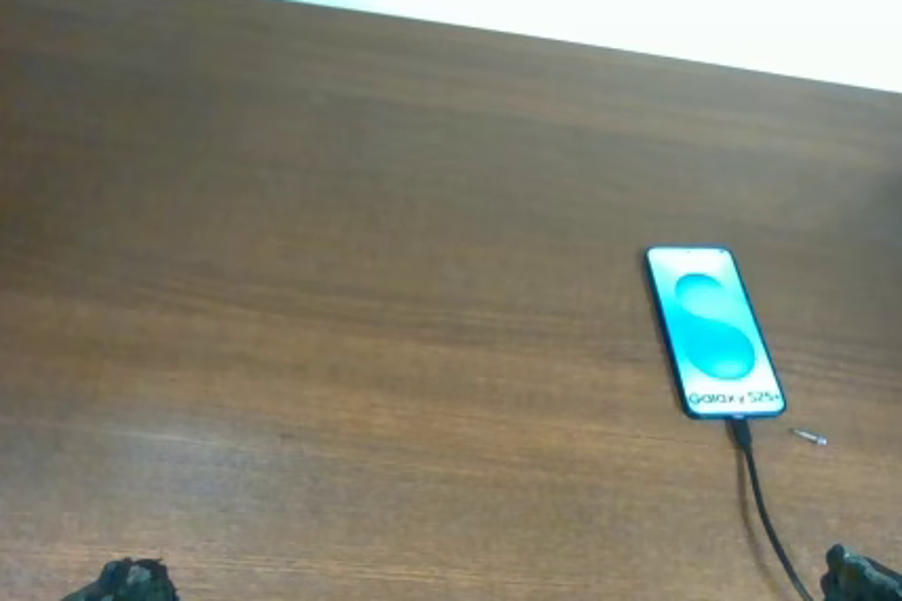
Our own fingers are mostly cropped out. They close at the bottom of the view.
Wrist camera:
fingertips to the phone, forward component along the approach axis only? No need to be exact. Tell me briefly.

Around 0.39 m forward.

Which side would I find the phone on relative to my fingers, left or right? Tell me briefly.

My answer: right.

